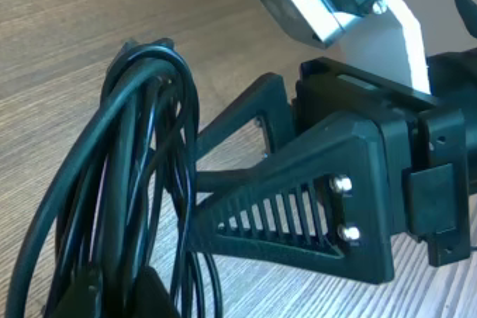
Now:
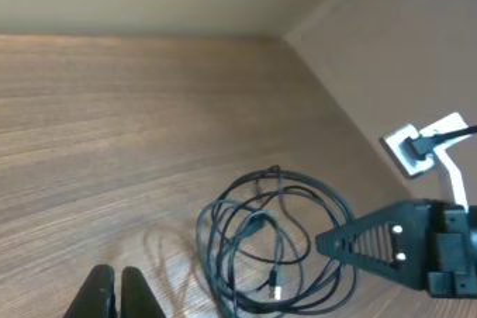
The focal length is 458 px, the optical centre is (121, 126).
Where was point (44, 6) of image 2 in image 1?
out of view
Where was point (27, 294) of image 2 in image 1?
out of view
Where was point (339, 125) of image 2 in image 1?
out of view
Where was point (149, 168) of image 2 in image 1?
[45, 63]
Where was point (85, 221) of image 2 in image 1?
out of view
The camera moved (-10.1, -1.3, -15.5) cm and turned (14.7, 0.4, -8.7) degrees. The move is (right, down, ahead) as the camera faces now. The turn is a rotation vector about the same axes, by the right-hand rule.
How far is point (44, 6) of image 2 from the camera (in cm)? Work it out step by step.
Match in image 1: out of view, so can't triangulate
Depth: about 57.2 cm
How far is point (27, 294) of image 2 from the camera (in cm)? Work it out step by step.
Match in image 1: out of view, so can't triangulate
Depth: about 37.9 cm
